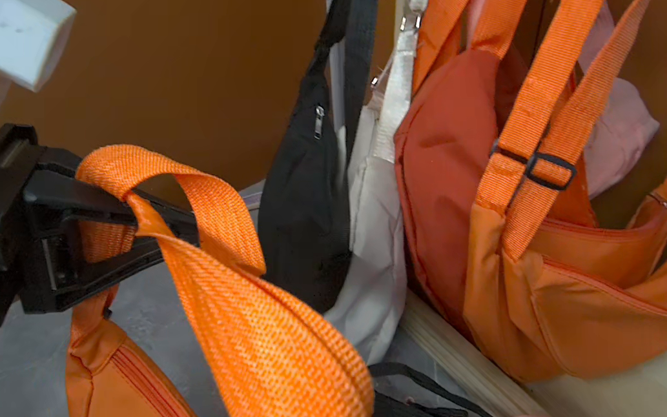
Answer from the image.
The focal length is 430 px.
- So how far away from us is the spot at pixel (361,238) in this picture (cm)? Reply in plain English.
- Relative to the camera, the spot at pixel (361,238) sits at a depth of 43.2 cm.
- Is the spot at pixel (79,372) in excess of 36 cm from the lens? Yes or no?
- No
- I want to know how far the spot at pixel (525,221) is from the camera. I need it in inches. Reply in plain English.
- The estimated depth of the spot at pixel (525,221) from the camera is 13.5 in.
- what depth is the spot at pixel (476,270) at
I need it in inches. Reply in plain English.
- In camera coordinates, the spot at pixel (476,270) has a depth of 14.2 in.
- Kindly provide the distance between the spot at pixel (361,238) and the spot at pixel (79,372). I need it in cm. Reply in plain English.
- A string stretched from the spot at pixel (361,238) to the spot at pixel (79,372) would measure 25.7 cm.
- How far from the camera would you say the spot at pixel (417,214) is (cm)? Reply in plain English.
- From where the picture was taken, the spot at pixel (417,214) is about 46.3 cm away.
